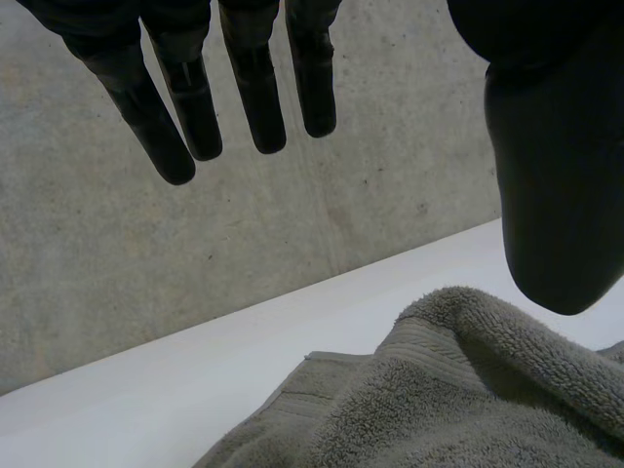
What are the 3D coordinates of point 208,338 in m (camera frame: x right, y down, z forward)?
(-0.150, 0.145, 0.547)

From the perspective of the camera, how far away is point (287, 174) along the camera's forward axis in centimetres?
66.1

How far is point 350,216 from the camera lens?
0.711 m

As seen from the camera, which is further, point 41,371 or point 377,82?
point 377,82

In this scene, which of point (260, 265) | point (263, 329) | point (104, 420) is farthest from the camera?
point (260, 265)

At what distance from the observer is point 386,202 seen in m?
0.737

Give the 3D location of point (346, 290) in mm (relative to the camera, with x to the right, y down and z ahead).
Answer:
(54, 85, 614)

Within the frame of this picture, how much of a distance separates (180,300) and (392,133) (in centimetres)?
48.8

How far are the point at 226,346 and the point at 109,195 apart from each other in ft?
0.933

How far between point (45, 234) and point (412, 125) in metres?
0.649

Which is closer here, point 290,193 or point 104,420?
point 104,420

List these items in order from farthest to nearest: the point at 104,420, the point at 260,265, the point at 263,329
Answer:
the point at 260,265
the point at 263,329
the point at 104,420

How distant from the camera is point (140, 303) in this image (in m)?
0.587

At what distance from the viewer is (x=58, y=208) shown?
539 mm

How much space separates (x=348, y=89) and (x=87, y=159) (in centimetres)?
44.5

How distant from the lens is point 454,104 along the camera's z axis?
2.572 feet

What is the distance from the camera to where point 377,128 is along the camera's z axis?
0.721 m

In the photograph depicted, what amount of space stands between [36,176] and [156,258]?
0.195m

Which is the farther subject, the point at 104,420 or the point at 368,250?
the point at 368,250

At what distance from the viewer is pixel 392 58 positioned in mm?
724

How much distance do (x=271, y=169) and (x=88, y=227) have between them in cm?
29.3

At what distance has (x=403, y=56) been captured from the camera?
2.403ft

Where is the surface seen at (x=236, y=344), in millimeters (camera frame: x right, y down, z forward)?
(-100, 141, 502)
